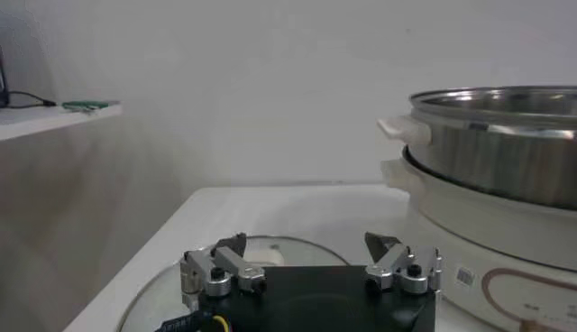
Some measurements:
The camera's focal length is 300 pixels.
Looking at this photo, what's the depth of pixel (249, 194)? [mm]
roughly 650 millimeters

How far does pixel (242, 160) lie from the point of view of this shot? [mm]
roughly 684 millimeters

If I'm looking through this camera, how far away is pixel (452, 252)? [mm]
roughly 300 millimeters

Please determine whether pixel (68, 272) is closer to the camera than pixel (180, 70). True or false?
false

If I'm looking through this camera, how far away is pixel (4, 88)? [mm]
roughly 595 millimeters

Estimate how far from the lens pixel (562, 108) is. [mm]
roughly 390 millimeters

